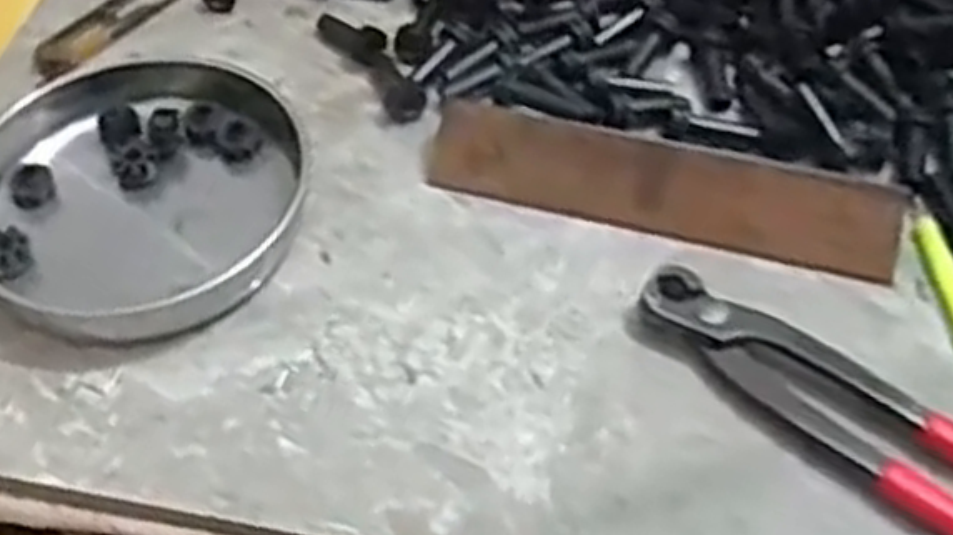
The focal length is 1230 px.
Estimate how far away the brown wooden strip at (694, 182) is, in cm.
48.4
